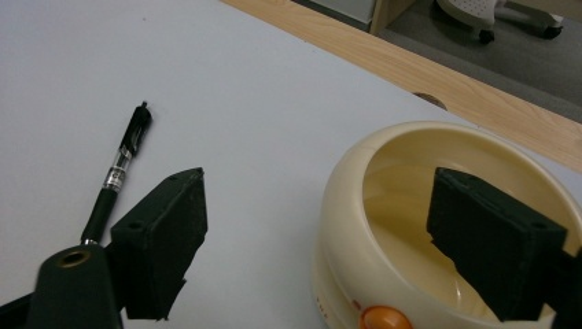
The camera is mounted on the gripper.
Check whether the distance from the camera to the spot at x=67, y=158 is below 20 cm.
no

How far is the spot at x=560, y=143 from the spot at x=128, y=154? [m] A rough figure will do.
0.39 m

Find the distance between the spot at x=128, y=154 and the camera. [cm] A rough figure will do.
24 cm

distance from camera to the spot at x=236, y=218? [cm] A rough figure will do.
21 cm

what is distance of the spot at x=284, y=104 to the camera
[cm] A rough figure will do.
28 cm

